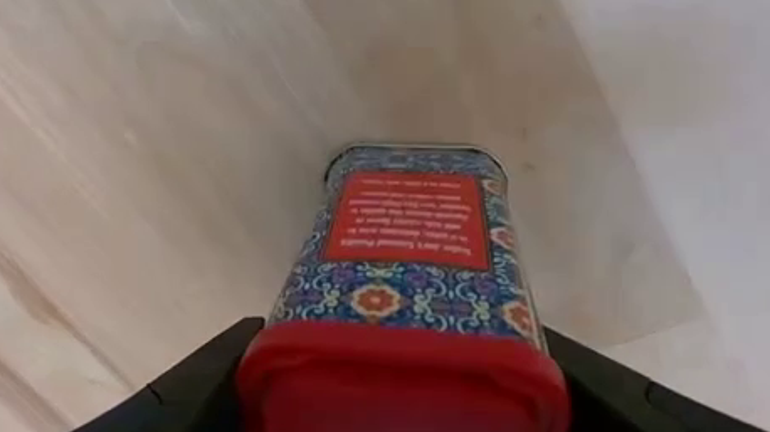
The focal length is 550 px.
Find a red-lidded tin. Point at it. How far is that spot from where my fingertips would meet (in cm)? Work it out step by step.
Where the fingertips would meet: at (380, 337), depth ≈ 10.9 cm
Red-lidded tin: at (402, 384), depth ≈ 7.1 cm
Ahead = object depth - fingertip depth = 7.1 - 10.9 = -3.8 cm
Right of the fingertips ≈ -0.1 cm
Down from the fingertips ≈ 0.0 cm
Distance = √(ahead² + right² + down²) = √((-3.8)² + (-0.1)² + 0.0²) = 3.8 cm
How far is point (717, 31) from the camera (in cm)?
11.2
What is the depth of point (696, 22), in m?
0.112
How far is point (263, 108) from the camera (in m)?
0.142
